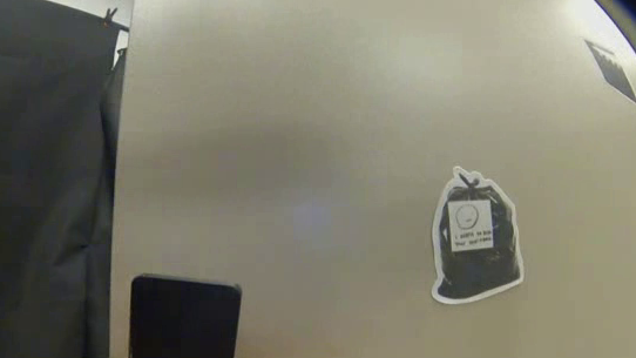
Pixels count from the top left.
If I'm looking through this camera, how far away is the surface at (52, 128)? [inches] about 22.9 in
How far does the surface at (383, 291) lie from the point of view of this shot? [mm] about 141 mm
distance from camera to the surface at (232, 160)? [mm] about 148 mm
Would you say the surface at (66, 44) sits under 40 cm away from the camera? no
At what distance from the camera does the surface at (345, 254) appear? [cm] about 14.3 cm
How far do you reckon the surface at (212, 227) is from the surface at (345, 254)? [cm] about 5.3 cm
